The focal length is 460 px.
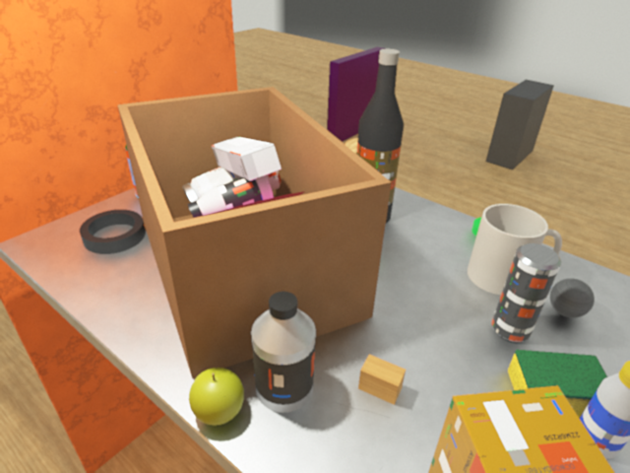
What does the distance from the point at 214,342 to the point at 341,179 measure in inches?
10.51

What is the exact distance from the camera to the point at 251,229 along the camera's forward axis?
0.49 meters

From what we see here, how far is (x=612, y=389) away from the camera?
0.46 meters

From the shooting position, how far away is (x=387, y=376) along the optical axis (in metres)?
0.54

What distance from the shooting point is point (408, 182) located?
109.41 inches

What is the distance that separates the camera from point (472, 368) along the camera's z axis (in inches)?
23.40

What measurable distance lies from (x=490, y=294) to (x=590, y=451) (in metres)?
0.45

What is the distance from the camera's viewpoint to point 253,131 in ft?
2.73

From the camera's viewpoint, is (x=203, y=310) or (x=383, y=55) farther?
(x=383, y=55)

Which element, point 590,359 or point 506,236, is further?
point 506,236

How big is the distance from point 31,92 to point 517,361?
0.89m

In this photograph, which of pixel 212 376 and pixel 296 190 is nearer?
pixel 212 376

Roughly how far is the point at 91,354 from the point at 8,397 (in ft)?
2.03

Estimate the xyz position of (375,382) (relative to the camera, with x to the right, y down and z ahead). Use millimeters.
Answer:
(71, 172, 542)

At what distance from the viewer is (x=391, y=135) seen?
75.7 centimetres

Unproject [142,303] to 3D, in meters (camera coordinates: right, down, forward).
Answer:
(-0.253, 0.097, 0.675)

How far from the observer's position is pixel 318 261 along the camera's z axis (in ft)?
1.82
